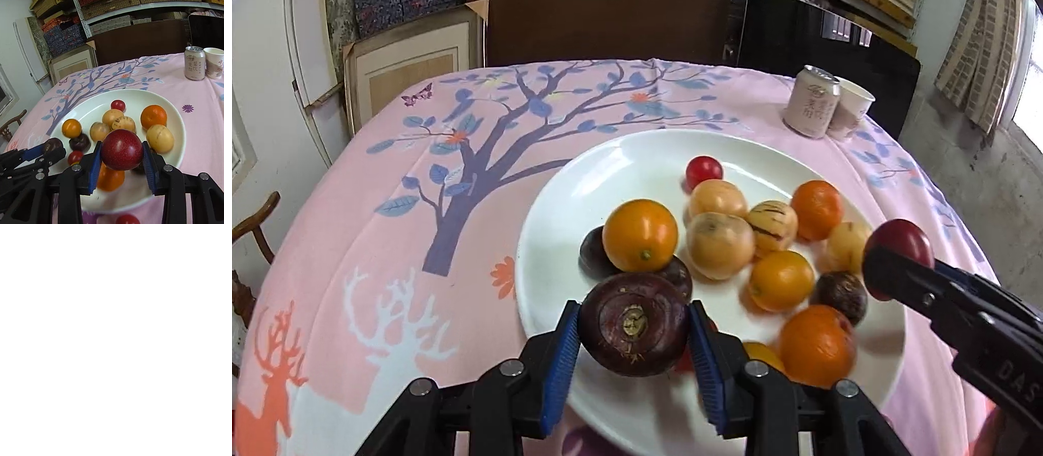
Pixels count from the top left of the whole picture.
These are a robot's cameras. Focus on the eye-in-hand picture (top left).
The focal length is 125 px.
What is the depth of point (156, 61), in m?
0.447
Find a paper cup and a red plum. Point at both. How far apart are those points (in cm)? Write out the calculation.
Paper cup: pixel (214, 63), depth ≈ 25.6 cm
Red plum: pixel (122, 149), depth ≈ 9.9 cm
Gap in the image plane ≈ 30.7 cm
Depth gap = 25.6 - 9.9 = 15.7 cm
Straight-line distance = √(gap in the image plane² + depth gap²) = √(30.7² + 15.7²) = 34.5 cm
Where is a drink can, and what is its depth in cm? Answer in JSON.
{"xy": [194, 63], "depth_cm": 27.5}
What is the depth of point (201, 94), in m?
0.260
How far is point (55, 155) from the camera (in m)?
0.149
